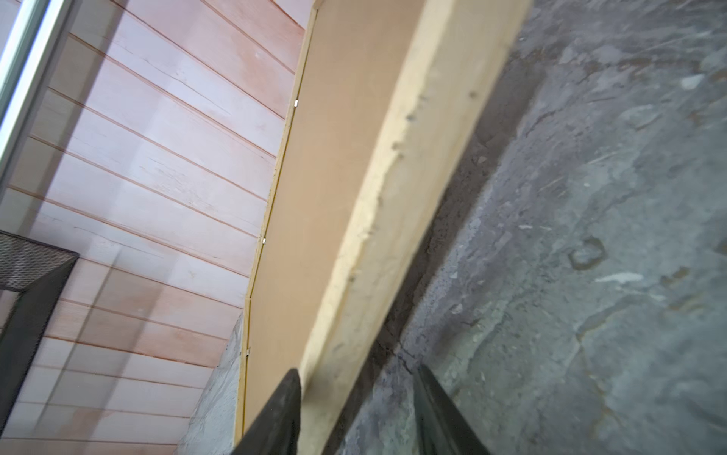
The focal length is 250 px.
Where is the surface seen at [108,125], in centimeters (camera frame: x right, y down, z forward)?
(-37.4, -15.6, 38.5)

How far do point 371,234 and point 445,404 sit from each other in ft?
0.166

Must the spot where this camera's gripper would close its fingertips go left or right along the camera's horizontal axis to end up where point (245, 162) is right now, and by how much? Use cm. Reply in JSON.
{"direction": "left", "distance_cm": 20.1}

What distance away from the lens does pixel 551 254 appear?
119mm

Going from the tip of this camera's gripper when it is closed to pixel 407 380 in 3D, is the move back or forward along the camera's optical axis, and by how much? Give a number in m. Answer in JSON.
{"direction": "forward", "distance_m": 0.061}

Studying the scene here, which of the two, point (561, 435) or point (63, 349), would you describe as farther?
point (63, 349)

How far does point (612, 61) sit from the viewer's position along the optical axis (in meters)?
0.129

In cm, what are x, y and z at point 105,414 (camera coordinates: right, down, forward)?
(-47.9, 31.9, 48.4)

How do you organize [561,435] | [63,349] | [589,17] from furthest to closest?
[63,349]
[589,17]
[561,435]

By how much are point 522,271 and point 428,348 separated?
66mm

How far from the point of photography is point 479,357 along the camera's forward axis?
0.127 meters

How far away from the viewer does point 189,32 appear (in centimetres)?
39.1

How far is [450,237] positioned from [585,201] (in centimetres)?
7.0

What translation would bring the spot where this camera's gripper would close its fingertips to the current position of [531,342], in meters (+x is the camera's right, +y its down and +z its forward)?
(0.078, -0.007, 0.018)

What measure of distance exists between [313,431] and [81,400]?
0.637m

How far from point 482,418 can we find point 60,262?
506mm

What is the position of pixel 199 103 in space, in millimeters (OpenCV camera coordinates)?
(-256, -201, 418)

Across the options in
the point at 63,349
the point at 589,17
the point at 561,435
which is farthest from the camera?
the point at 63,349

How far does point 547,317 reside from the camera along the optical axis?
11.1 cm

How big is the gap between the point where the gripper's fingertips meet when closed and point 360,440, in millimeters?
103

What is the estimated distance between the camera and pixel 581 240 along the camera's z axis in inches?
4.40

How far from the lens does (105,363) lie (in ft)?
1.522

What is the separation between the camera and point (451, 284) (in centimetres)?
15.5

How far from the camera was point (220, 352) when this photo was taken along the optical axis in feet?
1.756

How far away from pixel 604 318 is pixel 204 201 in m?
0.521

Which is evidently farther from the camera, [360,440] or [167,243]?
[167,243]

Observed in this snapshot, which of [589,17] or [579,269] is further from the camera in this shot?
[589,17]
